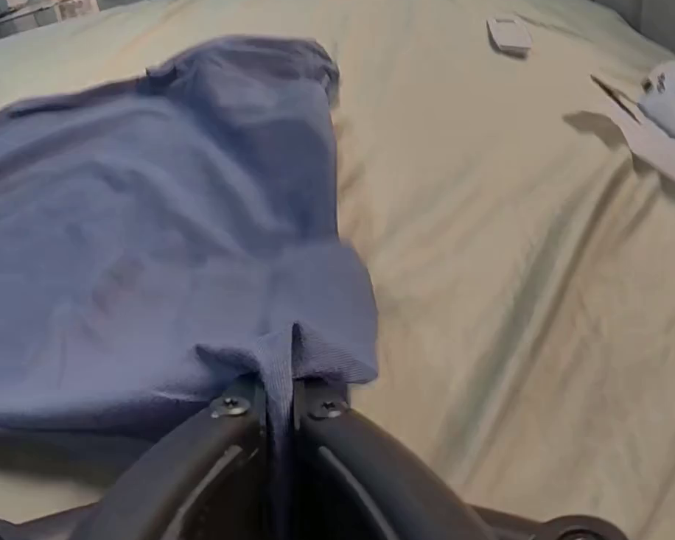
distance camera the spot at (x=328, y=274)
It's about 20.0 centimeters away.
distance camera the spot at (x=561, y=180)
It's about 28.6 centimeters away.
distance camera the spot at (x=7, y=506)
It's about 14.4 centimeters away.
